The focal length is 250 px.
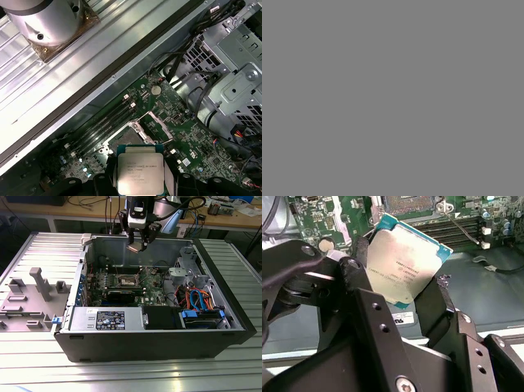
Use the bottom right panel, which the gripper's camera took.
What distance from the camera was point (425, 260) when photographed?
14.2 cm

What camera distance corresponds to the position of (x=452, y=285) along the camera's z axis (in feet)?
0.958

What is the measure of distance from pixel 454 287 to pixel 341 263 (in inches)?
7.91

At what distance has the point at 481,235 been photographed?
1.018 ft

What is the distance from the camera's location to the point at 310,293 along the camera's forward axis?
10.4cm

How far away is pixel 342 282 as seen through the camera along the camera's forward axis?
0.101 m

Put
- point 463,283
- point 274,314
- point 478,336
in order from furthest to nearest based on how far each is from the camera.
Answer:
point 463,283
point 478,336
point 274,314

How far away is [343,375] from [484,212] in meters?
0.284

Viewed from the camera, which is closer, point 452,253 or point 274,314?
point 274,314

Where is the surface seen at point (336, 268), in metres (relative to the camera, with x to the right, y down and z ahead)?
(-0.026, -0.012, 0.112)

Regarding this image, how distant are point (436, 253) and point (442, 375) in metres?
0.075

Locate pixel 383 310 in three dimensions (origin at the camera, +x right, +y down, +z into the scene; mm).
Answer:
(-3, 6, 88)

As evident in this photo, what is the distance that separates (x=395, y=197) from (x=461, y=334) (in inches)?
8.70

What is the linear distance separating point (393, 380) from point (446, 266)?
10.87 inches

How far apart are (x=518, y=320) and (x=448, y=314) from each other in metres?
0.138

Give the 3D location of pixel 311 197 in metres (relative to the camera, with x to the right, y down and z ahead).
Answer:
(-0.096, -0.114, 0.281)

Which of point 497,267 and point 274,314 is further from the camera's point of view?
point 497,267

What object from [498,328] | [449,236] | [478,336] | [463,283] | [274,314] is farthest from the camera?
[449,236]

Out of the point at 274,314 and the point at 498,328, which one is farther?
the point at 498,328

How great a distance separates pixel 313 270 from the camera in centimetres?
10.0

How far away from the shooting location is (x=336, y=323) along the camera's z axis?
9.6 centimetres

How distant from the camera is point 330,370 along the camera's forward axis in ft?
0.214

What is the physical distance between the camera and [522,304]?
0.825ft
